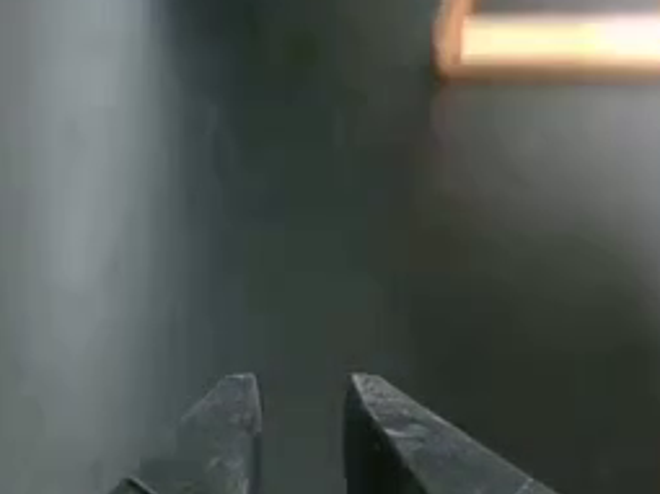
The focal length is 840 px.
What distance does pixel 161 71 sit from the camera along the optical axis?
17.39 inches

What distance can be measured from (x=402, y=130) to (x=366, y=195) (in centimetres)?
5.1

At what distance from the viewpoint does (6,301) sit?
33.8 centimetres

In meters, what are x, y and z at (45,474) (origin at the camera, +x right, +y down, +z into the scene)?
(-0.103, 0.082, 0.293)

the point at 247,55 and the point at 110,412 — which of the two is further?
the point at 247,55

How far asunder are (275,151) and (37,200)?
116 millimetres

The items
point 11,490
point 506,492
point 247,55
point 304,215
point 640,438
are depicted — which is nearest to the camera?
point 506,492

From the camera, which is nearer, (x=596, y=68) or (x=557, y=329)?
(x=557, y=329)

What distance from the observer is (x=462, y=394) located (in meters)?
0.342

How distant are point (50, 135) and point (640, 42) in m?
0.332

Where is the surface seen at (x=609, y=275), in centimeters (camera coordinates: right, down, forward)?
(12.4, 1.3, 39.6)

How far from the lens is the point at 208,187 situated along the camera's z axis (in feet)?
1.290

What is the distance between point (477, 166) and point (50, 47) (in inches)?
9.08

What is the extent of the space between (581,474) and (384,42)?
26.1 centimetres

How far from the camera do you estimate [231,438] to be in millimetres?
84

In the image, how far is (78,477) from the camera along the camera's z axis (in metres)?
0.294

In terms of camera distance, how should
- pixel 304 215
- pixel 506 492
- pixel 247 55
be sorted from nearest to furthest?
pixel 506 492 → pixel 304 215 → pixel 247 55

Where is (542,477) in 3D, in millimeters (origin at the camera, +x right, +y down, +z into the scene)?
(79, 87, 324)

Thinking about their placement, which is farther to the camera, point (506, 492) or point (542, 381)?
point (542, 381)

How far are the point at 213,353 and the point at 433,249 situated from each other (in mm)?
114

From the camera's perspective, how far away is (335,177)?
410mm

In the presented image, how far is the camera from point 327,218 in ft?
1.286

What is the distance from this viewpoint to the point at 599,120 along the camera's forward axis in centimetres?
46.6
